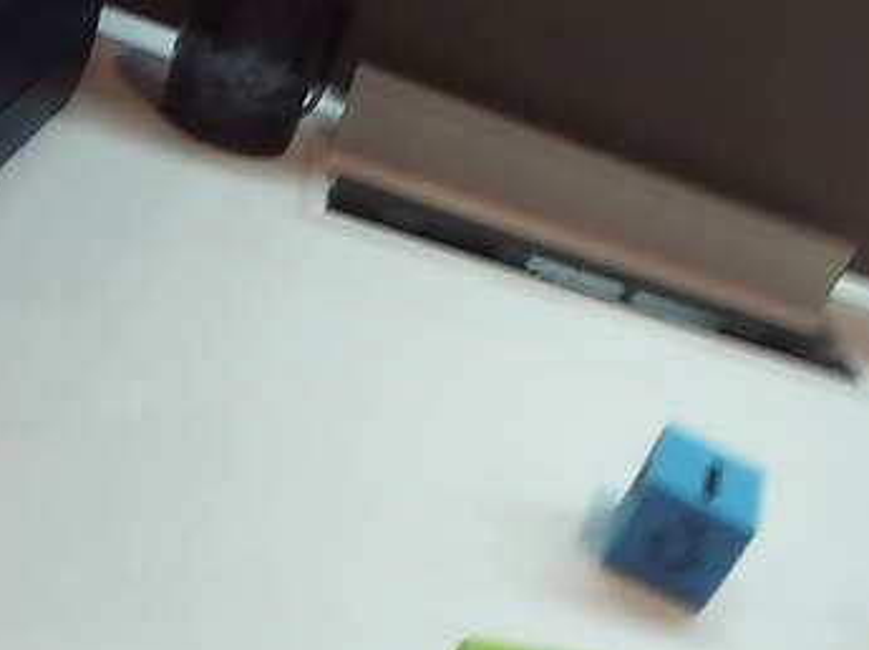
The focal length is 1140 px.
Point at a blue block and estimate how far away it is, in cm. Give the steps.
Position in the image: (688, 515)
Endpoints: (651, 586), (722, 450)
Apparent size = sqrt((722 - 651)^2 + (586 - 450)^2) = 153 px
Real size ≈ 6.8 cm
Distance from the camera = focal length * real size / apparent size = 1140 * 6.8 / 153 = 50.7 cm
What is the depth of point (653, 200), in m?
0.78
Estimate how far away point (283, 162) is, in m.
0.67
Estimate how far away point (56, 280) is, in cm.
49.1
